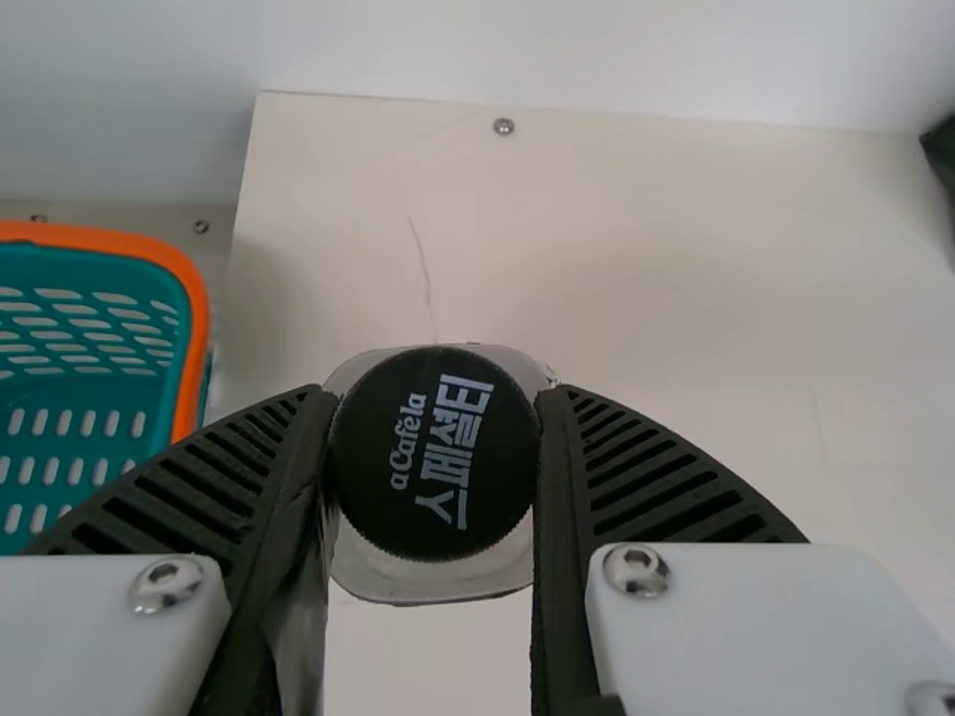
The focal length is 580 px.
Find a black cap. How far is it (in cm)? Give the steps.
Pixel: (436, 431)
Opposite edges: (434, 348), (434, 560)
Size in the image = 560 - 348 = 212 px
True size: about 3.8 cm
Distance from the camera = focal length * true size / size in the image = 580 * 3.8 / 212 = 10.4 cm
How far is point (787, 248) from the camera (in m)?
0.396
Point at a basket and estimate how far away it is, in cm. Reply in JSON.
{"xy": [105, 313], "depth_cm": 36.1}
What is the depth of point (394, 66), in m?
0.380
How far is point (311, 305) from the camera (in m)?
0.350
